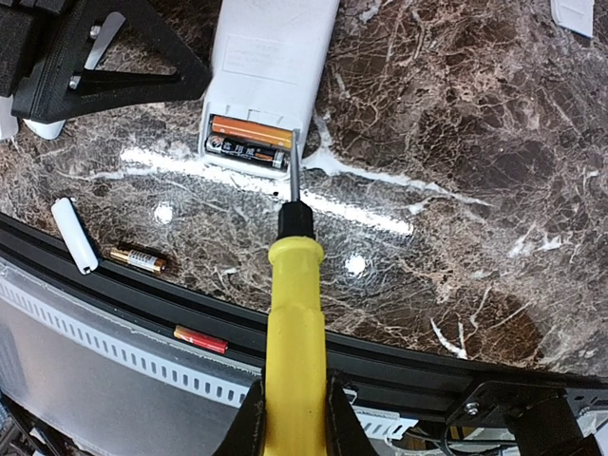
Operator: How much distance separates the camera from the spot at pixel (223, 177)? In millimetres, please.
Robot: 182 mm
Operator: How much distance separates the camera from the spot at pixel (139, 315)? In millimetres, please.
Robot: 242 mm
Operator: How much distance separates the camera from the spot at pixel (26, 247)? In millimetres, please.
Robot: 233 mm
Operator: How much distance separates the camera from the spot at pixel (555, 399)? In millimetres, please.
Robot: 202 mm
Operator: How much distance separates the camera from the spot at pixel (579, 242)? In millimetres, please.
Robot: 165 mm
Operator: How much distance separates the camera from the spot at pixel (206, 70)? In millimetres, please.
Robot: 134 mm
